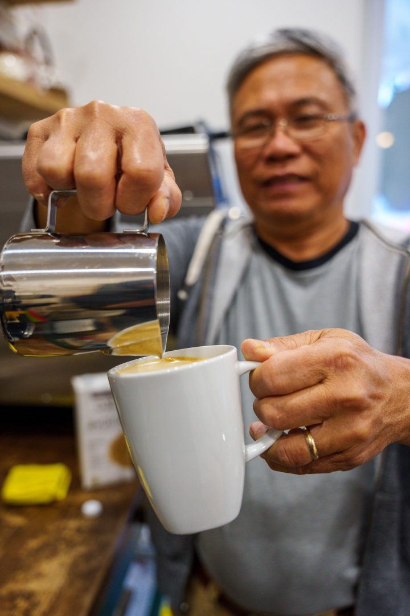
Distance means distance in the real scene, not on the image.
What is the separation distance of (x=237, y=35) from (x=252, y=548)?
1.47 m

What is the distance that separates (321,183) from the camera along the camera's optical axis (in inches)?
27.6

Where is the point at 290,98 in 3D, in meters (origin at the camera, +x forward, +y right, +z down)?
(0.69, 0.14, -0.35)

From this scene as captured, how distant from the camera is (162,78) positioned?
4.62 feet

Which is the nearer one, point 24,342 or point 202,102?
point 24,342

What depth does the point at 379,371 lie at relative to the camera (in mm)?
330

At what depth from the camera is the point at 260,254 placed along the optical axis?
2.40ft

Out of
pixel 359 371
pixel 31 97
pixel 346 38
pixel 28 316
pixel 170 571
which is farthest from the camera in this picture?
pixel 346 38

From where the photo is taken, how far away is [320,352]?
30 cm

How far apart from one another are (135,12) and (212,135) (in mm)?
825

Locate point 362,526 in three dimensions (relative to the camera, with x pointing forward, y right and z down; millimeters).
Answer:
(591, 226, 313)

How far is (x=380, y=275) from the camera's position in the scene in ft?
1.90

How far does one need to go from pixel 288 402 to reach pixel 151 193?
0.18 meters

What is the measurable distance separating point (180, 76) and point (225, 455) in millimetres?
1420

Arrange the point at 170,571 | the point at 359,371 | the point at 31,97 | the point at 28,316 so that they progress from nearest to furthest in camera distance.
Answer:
the point at 28,316, the point at 359,371, the point at 170,571, the point at 31,97

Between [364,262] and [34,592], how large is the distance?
0.61 meters

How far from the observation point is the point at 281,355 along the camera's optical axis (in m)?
0.30

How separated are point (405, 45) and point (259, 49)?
39.7 inches

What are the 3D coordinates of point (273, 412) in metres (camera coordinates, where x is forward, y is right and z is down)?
(0.31, 0.05, 0.08)

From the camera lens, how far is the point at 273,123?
712 mm

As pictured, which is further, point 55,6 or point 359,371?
point 55,6

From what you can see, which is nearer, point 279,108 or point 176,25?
point 279,108

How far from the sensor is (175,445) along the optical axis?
0.30 meters
